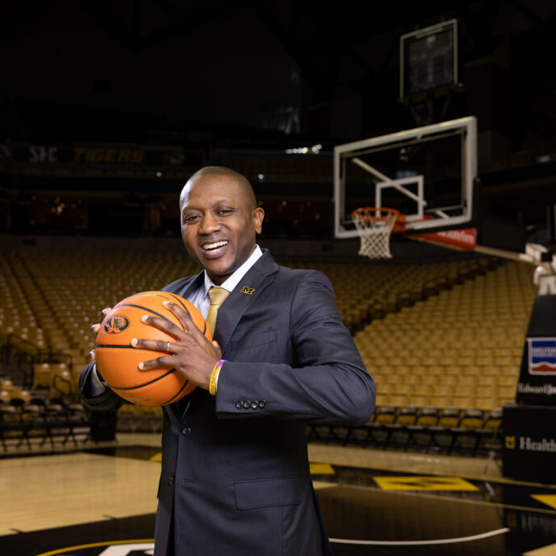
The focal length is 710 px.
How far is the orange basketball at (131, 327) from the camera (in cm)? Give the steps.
Opposite edges: (95, 338), (211, 338)
Physical size ~ 26.6 cm
Size in the image = 211 - 95 = 116 px
Distance = focal length * physical size / size in the image = 710 * 26.6 / 116 = 162.8 cm
